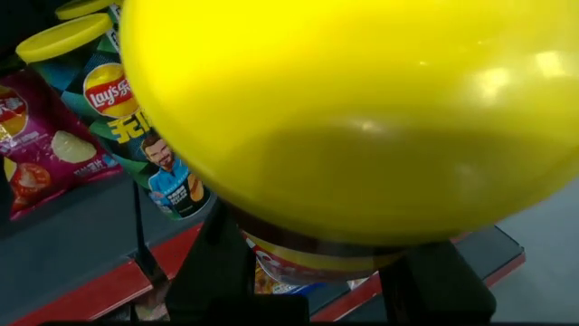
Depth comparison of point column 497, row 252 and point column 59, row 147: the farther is point column 497, row 252.
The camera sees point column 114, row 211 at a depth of three hundred eighty millimetres.
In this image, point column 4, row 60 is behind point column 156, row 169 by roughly one hundred thirteen millimetres.
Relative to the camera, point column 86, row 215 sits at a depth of three hundred eighty-nine millimetres.
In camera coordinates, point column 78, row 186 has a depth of four hundred thirty-four millimetres.
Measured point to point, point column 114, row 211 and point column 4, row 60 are two hundred sixty millimetres apart.
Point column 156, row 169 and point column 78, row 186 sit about two hundred thirty-nine millimetres from each other.
